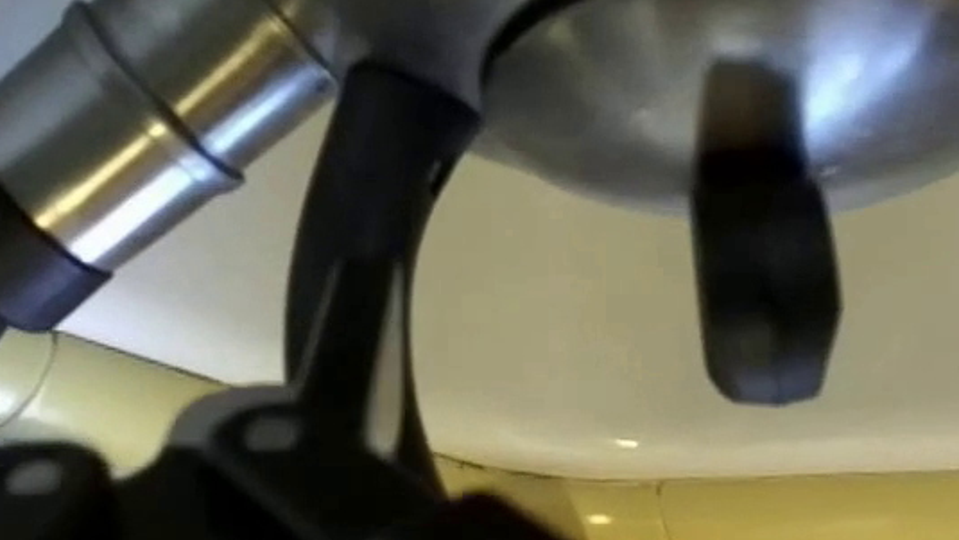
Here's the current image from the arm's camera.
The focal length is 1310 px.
Input: Which of the black knob or the round silver lid would a right-to-left scan of the image pass over second?
Output: the round silver lid
Input: Approaching the black knob to sweep it over to the round silver lid: come at it from the right or left, in camera terms?
Output: right
Input: If the robot must leave behind whichever item appears nearer the bottom of the photo, which of the round silver lid or the black knob does it take?
Output: the round silver lid
Input: Rotate this image 180 degrees: would the black knob then appear lower than the round silver lid?
Output: no
